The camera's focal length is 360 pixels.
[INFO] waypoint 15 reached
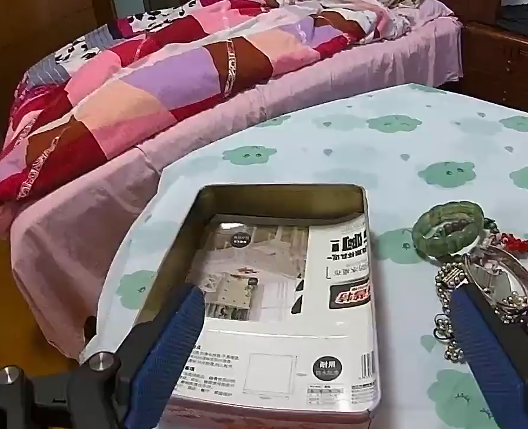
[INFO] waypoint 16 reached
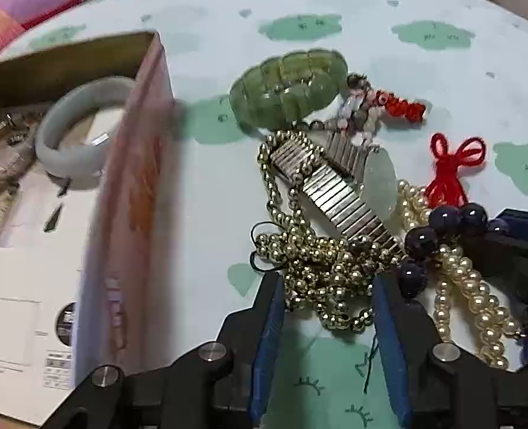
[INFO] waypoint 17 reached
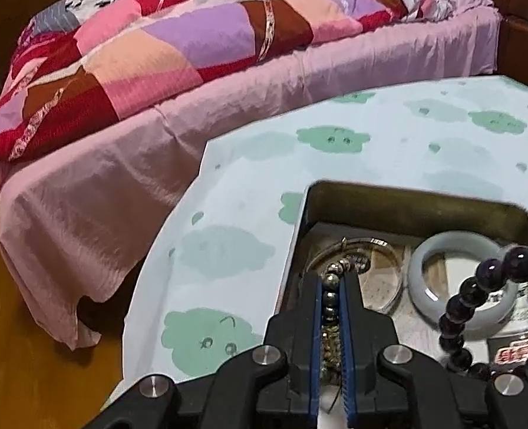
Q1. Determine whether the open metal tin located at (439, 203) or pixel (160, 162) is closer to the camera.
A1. The open metal tin located at (439, 203).

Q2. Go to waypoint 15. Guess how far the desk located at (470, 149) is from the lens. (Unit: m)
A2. 0.367 meters.

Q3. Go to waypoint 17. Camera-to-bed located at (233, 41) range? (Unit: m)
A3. 0.777 meters.

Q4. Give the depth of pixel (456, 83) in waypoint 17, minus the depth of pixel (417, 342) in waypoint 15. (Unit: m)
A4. 0.159 meters.

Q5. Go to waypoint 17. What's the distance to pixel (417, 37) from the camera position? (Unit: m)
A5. 0.996 meters.

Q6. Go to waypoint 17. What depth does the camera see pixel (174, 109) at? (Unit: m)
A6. 0.718 meters.

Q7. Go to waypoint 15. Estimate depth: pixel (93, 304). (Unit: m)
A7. 0.859 meters.

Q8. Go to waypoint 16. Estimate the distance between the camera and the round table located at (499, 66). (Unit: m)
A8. 0.211 meters.

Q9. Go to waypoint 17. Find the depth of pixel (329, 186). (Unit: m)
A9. 0.222 meters.

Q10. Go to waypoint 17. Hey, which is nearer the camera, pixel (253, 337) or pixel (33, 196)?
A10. Pixel (253, 337).

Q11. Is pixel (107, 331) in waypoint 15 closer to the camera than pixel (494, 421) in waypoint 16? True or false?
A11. False.

